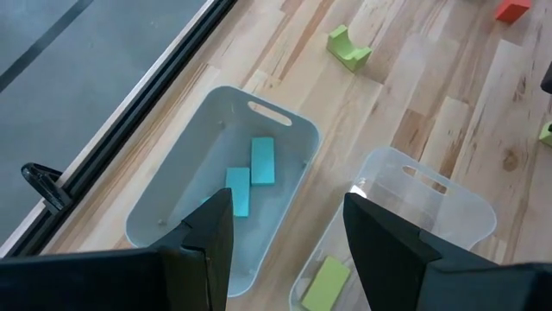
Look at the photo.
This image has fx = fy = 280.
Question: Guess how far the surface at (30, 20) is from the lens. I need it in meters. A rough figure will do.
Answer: 1.53 m

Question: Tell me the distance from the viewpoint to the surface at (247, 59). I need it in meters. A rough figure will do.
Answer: 0.43 m

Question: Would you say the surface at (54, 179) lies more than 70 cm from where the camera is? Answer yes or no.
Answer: no

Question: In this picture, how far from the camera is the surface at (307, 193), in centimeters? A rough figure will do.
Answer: 36 cm

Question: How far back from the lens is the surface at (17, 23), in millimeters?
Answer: 1525 mm

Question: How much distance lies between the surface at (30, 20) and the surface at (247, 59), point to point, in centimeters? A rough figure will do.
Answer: 183 cm

